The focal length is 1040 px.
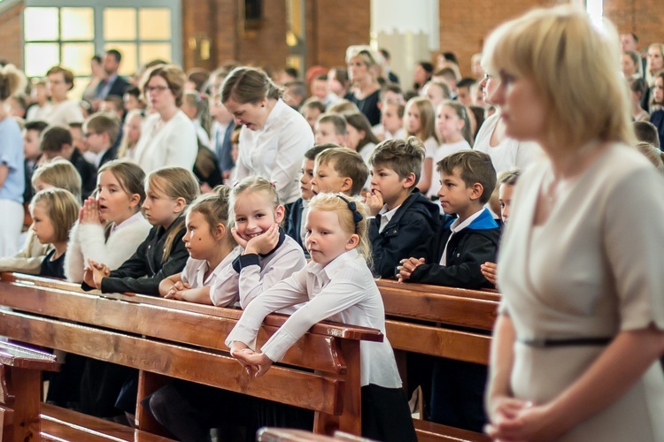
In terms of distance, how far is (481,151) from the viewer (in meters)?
5.41

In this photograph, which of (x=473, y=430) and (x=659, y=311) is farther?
(x=473, y=430)

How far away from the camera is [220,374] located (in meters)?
4.21

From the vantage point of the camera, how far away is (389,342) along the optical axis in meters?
4.46

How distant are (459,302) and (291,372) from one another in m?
0.80

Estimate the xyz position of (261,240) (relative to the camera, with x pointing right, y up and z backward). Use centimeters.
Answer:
(-30, -9, -447)

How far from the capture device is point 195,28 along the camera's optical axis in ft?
58.9

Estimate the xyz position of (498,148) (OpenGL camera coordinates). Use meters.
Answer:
(0.92, 0.40, -5.79)

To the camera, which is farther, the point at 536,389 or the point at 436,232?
the point at 436,232

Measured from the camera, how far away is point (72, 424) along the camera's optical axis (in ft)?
15.4

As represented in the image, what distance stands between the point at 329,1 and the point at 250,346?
15.1m

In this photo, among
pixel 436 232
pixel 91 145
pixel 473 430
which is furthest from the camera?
pixel 91 145

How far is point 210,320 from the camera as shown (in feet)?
14.1

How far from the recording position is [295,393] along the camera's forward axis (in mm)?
3873

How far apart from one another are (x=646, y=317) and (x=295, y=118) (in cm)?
462

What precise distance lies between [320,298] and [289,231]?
95.4 inches

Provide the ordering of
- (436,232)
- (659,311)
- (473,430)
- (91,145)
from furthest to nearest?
1. (91,145)
2. (436,232)
3. (473,430)
4. (659,311)

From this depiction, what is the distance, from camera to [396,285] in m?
4.72

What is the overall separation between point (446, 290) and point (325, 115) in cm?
343

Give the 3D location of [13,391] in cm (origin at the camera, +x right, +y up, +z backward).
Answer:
(-125, -67, -408)

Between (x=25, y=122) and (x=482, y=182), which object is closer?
(x=482, y=182)

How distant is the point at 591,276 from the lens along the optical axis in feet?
6.43

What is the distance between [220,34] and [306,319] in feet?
47.9
